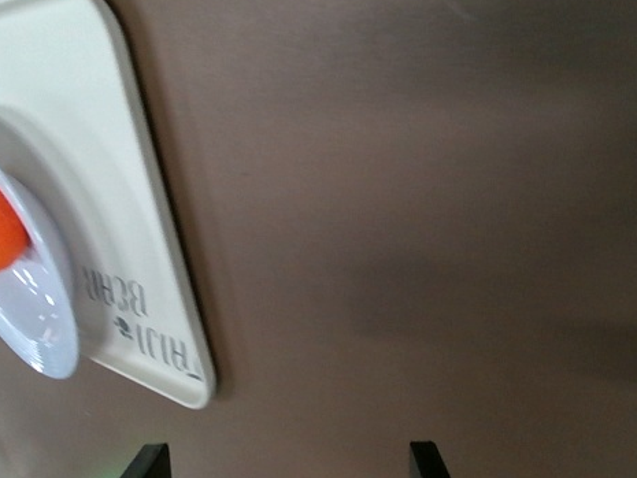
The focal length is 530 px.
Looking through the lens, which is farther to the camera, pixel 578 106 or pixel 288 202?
pixel 288 202

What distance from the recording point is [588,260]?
6.65 inches

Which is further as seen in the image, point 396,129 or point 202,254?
point 202,254

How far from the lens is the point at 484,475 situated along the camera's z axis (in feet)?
0.76

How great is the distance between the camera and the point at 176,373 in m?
0.38

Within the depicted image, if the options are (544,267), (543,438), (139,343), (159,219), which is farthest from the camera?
(139,343)

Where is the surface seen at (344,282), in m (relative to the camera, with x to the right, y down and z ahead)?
(0.012, 0.020, 0.241)

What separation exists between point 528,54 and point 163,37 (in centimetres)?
17.1

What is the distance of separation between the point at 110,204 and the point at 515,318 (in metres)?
0.26

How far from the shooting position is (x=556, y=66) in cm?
15.4

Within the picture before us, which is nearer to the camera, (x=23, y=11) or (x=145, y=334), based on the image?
(x=23, y=11)

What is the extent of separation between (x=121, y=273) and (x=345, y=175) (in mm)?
217

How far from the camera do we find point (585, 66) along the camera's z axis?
0.492 feet

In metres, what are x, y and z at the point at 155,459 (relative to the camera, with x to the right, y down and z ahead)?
(-0.043, 0.059, 0.138)

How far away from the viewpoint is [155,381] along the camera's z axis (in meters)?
0.39

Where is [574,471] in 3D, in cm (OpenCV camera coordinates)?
(10.1, 9.2, 20.2)

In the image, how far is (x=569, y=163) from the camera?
0.16m

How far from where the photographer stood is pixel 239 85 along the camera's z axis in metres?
0.24

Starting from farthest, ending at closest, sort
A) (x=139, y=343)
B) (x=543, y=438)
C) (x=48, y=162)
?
(x=139, y=343) → (x=48, y=162) → (x=543, y=438)

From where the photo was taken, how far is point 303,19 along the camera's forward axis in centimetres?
20.2

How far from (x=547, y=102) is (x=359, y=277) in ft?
0.35

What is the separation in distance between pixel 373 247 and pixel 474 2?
0.326 feet

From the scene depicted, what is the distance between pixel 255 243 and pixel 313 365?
7.2 centimetres
